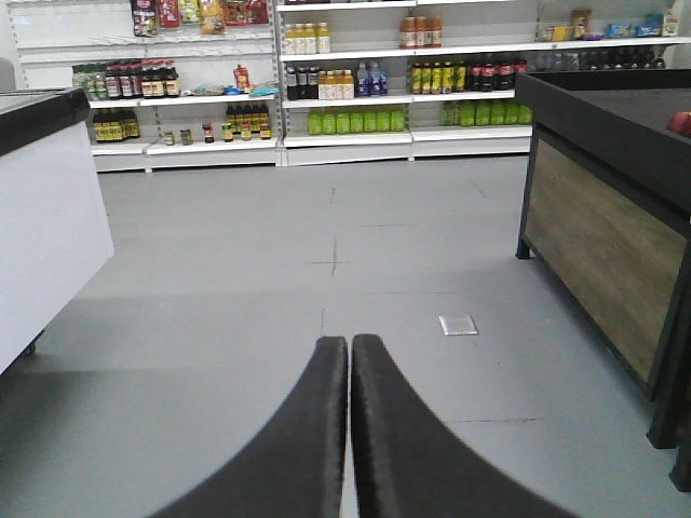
depth order pixel <225, 100> vs pixel <522, 488> - farther	pixel <225, 100>
est. distance pixel <308, 57> to pixel <420, 325>	2.35 m
distance camera to pixel <296, 295>	2.11 m
pixel <420, 325> or pixel <308, 57> farther away	pixel <308, 57>
pixel <97, 199> depth (from camera)	1.62 m
depth of pixel <218, 192>	3.34 m
